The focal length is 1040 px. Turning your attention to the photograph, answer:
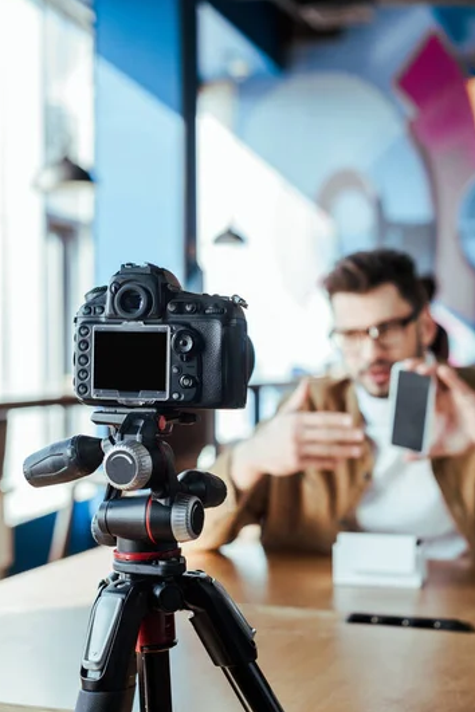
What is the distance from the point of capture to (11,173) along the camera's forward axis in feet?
20.2

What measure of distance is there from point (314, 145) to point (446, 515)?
5343mm

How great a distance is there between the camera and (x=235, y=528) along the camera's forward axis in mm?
2038

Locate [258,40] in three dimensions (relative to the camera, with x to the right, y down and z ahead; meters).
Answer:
(0.14, -2.10, 6.88)

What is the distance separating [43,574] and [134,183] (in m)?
4.03

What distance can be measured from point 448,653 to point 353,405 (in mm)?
1033

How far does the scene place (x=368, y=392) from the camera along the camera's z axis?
2349 millimetres

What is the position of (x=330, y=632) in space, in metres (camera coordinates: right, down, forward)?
(0.13, 0.39, 1.46)

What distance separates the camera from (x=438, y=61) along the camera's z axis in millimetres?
6862

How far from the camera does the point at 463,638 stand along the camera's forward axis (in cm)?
142

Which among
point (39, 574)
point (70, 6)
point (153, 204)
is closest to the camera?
point (39, 574)

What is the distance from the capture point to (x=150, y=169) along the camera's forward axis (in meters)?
5.61

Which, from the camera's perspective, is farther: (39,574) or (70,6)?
(70,6)

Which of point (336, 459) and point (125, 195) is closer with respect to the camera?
point (336, 459)

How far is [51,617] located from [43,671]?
26 centimetres

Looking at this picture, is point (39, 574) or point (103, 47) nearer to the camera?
point (39, 574)

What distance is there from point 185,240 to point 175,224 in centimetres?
10

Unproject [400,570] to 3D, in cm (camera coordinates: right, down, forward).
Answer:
(27, 36, 174)

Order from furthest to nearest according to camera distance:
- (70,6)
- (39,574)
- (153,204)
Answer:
(70,6), (153,204), (39,574)

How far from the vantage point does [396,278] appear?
93.0 inches

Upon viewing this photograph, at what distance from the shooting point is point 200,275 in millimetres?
5787

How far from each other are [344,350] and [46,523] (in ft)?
11.1

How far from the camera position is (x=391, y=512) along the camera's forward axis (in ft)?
7.19
